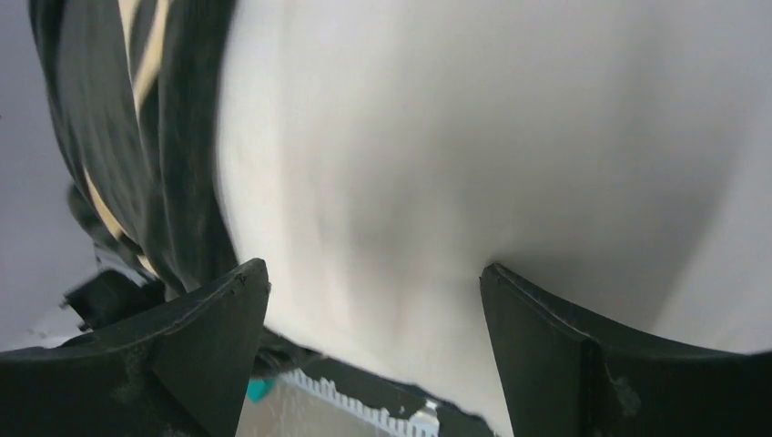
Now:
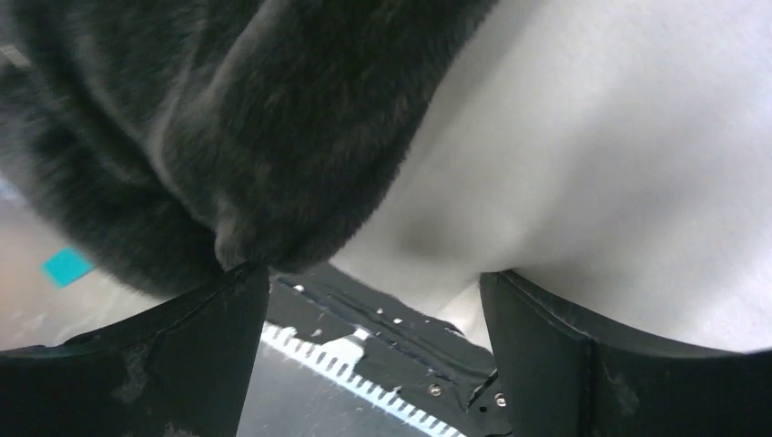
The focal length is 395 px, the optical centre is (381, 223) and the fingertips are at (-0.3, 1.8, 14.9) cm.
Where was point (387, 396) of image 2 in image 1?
out of view
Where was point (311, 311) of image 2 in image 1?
[392, 392]
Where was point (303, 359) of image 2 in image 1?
[403, 435]
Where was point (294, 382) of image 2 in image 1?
out of view
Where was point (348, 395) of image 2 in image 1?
out of view
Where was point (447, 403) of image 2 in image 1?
out of view
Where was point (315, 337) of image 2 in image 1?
[402, 414]
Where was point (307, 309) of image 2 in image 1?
[388, 391]
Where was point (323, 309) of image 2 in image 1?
[398, 389]
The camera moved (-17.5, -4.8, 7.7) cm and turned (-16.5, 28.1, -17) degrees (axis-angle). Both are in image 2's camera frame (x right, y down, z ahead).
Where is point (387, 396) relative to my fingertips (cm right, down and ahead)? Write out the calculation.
In image 1: out of view, so can't triangulate
Depth by eye ≈ 35.3 cm
Right of the camera = (x - centre x) * depth / focal length = (387 - 381) * 35.3 / 395 = 0.5 cm
Down from the camera = (y - centre y) * depth / focal length = (396 - 223) * 35.3 / 395 = 15.5 cm
Offset = (right, down, depth) - fingertips = (0.5, 15.5, 35.3) - (-0.3, 1.8, 14.9) = (0.8, 13.7, 20.4) cm
If I closed now, would that point be between the fingertips? no
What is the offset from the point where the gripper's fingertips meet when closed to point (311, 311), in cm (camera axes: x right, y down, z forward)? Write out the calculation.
In image 1: (392, 392)
Lens distortion: small
With the camera's turn undone = (392, 392) rotated by (16.5, -28.1, 17) degrees = (155, 248)
Shift in x = 155 - 311 = -156 px
Pixels from centre = 155 - 381 = -226 px
Depth = (focal length * move right - pixels from centre * move ahead) / shift = (395 * (-17.5) - (-226) * 7.7) / (-156) = (-6912.5 - (-1740.2)) / (-156) = -5172.3 / (-156) = 33.2 cm
Right of the camera = (x - centre x) * depth / focal length = (311 - 381) * 33.2 / 395 = -5.9 cm
Down from the camera = (y - centre y) * depth / focal length = (311 - 223) * 33.2 / 395 = 7.4 cm
Offset = (right, down, depth) - fingertips = (-5.9, 7.4, 33.2) - (-0.3, 1.8, 14.9) = (-5.6, 5.6, 18.3) cm
If I closed now, would that point be between the fingertips? no
